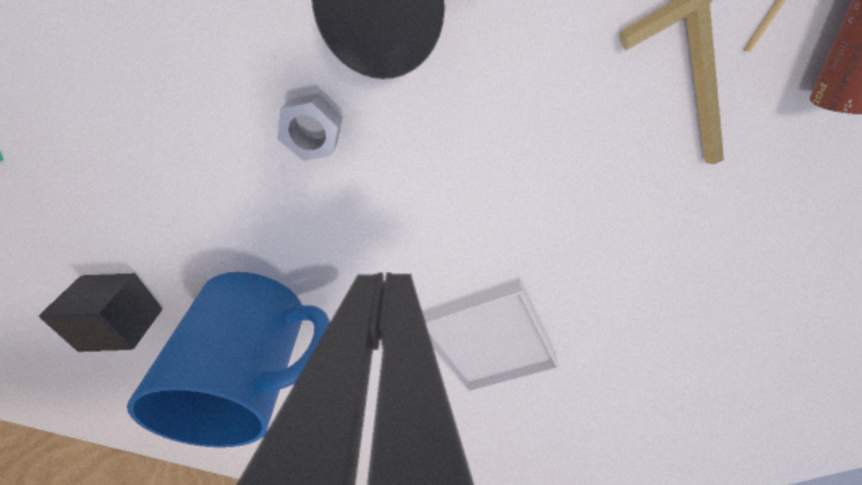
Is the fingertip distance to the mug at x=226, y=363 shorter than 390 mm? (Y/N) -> Y
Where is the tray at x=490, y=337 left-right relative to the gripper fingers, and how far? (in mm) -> right 60 mm
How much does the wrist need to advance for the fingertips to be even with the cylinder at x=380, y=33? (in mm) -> about 74 mm
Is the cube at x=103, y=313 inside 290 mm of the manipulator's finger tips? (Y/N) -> Y
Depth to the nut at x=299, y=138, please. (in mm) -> about 176 mm
